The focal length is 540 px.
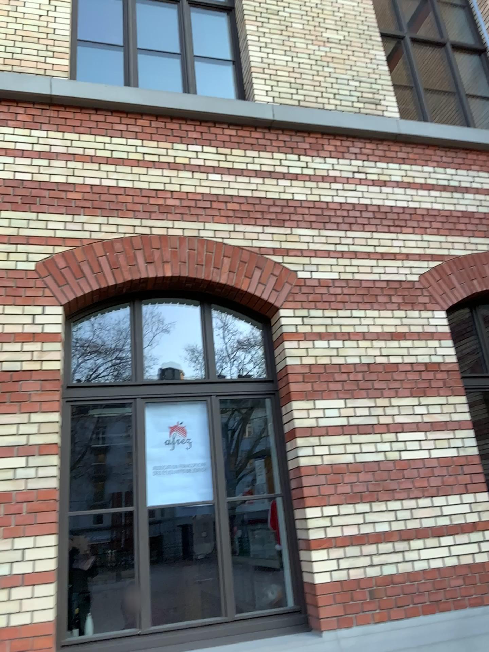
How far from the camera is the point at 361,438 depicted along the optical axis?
419cm

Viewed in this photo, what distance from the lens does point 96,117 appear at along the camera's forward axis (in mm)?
4660

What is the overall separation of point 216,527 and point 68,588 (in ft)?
3.48

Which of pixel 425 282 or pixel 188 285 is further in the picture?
pixel 425 282

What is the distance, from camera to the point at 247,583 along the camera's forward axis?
392 cm

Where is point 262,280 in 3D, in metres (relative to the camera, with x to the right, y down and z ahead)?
(0.16, -0.32, 4.49)

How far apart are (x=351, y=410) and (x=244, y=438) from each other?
871 mm

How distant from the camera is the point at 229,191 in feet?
15.5

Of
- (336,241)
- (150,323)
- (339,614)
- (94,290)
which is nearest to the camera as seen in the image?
(339,614)

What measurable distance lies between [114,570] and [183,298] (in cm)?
209

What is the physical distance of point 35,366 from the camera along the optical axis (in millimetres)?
3768

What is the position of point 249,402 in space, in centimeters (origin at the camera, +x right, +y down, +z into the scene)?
(5, 67, 435)

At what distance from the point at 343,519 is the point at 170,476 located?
131cm

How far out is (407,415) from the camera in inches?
171

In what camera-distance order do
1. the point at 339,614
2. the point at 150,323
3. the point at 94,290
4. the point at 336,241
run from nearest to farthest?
the point at 339,614 → the point at 94,290 → the point at 150,323 → the point at 336,241

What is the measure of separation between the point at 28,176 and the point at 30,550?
108 inches

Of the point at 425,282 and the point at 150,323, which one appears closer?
the point at 150,323

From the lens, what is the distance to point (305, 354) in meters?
4.33

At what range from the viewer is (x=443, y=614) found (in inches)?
152

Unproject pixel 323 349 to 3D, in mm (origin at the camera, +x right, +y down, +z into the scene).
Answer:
(648, 241, 4379)

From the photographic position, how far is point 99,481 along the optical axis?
12.7 ft

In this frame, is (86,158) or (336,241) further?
(336,241)

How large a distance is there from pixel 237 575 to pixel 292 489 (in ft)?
2.40
